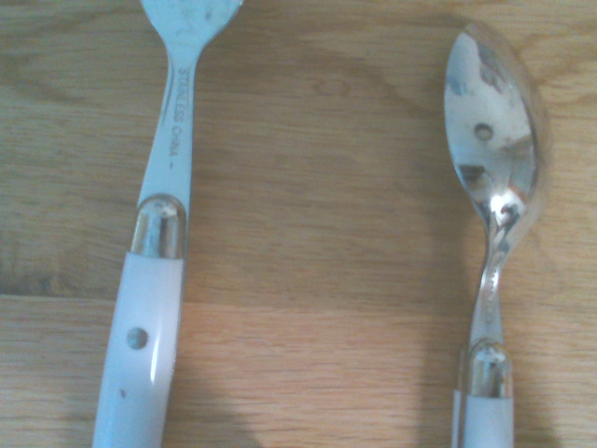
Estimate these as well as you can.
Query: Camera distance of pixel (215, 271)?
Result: about 14.4 cm
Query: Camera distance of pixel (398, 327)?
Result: about 14.3 cm
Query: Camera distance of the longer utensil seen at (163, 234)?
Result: about 12.7 cm
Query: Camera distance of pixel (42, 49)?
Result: about 14.6 cm
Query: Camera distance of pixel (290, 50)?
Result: about 14.6 cm
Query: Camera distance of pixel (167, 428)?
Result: about 14.2 cm
